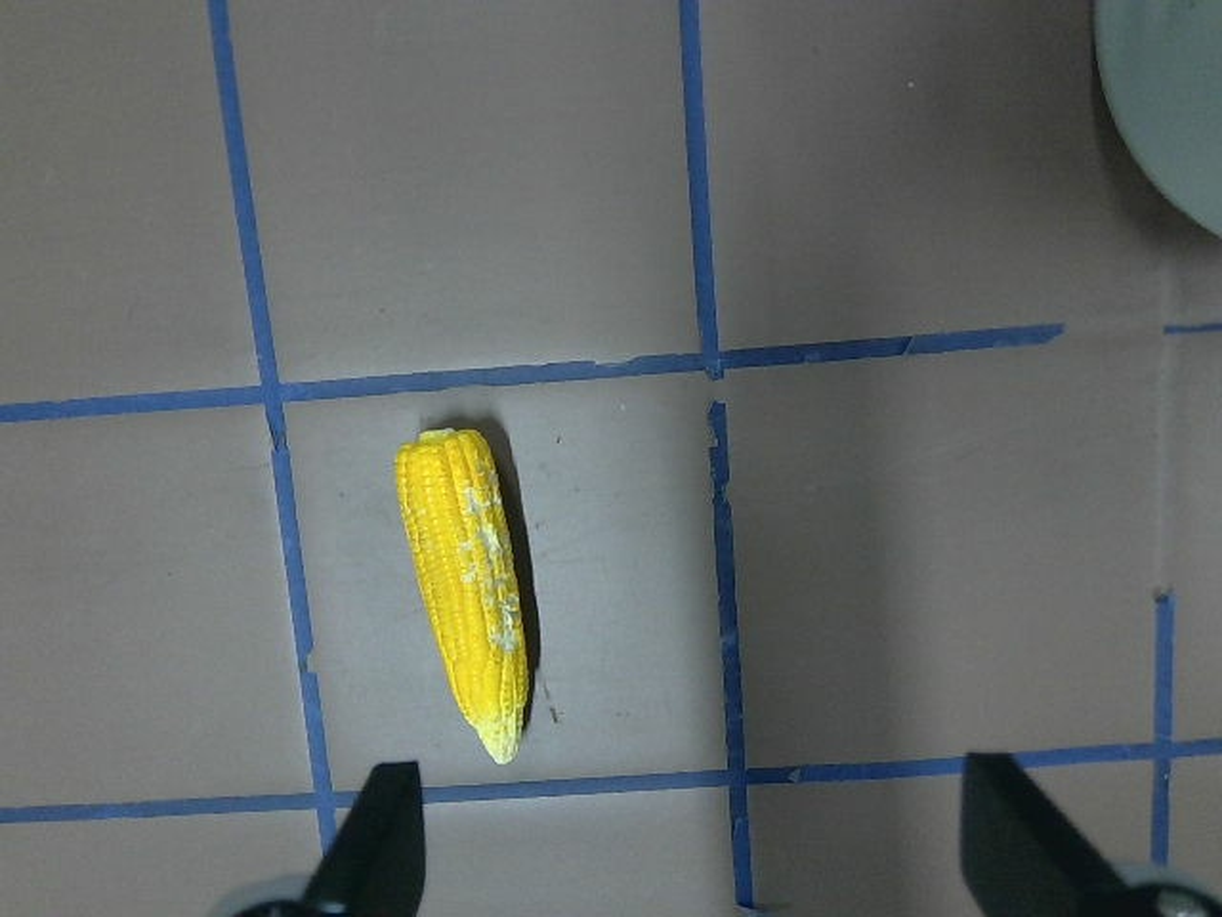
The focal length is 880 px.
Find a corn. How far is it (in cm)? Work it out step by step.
Location: (451, 507)
Edge pixels: (436, 430), (503, 763)
Size in pixels = sqrt((503 - 436)^2 + (763 - 430)^2) = 340 px
Actual size: about 18.6 cm
Depth = focal length * actual size / size in pixels = 880 * 18.6 / 340 = 48.1 cm
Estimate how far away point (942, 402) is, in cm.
46.9
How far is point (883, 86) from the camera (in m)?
0.445
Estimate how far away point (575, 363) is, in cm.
47.2
